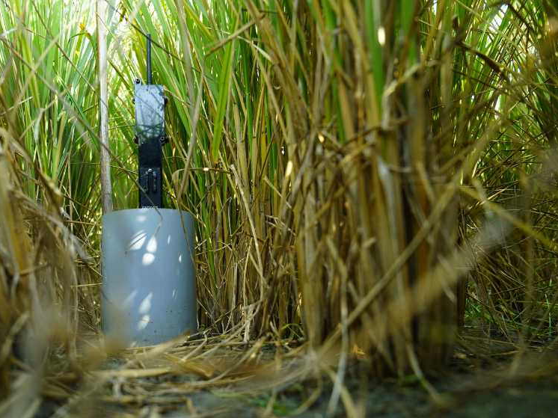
**Question:** Find the distance between the black antenna and the camera. Answer in millimeters. Digits only.
**Answer:** 974

**Question:** the white cylindrical sensor housing, width
Answer in millimeters. Digits only.
**Answer:** 143

**Question:** To grasp the black antenna, what opening width is needed, in millimeters? Digits only.
**Answer:** 8

